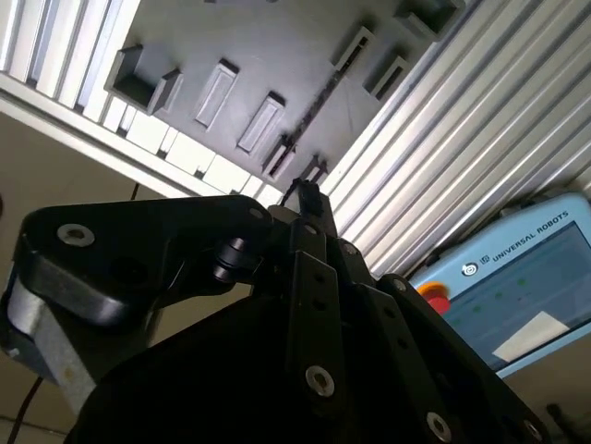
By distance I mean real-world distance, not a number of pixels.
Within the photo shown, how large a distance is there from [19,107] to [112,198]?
110 mm

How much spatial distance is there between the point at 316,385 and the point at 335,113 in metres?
0.291

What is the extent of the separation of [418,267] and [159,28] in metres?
0.353

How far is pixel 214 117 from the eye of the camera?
0.321 metres

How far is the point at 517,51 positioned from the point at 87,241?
0.360 metres

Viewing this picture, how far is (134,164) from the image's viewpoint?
35.7cm

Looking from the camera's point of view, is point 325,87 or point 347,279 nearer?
point 347,279

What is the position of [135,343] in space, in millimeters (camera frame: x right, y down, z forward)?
(-30, 23, 69)

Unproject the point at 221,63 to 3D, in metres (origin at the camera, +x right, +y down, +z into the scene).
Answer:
(-0.060, -0.130, 0.300)

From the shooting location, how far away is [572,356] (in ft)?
5.541

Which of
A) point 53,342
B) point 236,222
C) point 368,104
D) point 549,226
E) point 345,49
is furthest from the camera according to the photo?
point 549,226

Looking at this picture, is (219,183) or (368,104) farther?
(219,183)

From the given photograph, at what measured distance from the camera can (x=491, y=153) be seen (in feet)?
1.156

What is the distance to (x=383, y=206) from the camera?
382 millimetres

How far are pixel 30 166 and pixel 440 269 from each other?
42.4cm

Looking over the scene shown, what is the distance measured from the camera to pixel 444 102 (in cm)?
32.7

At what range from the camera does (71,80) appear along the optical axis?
0.312 m

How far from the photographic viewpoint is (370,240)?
1.327 ft

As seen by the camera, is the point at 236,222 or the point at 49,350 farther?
the point at 236,222

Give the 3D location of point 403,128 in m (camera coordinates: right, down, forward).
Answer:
(0.101, -0.086, 0.338)

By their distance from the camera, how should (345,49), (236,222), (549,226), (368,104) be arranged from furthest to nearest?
(549,226) → (368,104) → (345,49) → (236,222)

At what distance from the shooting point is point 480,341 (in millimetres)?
443

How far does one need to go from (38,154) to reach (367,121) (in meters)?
0.315
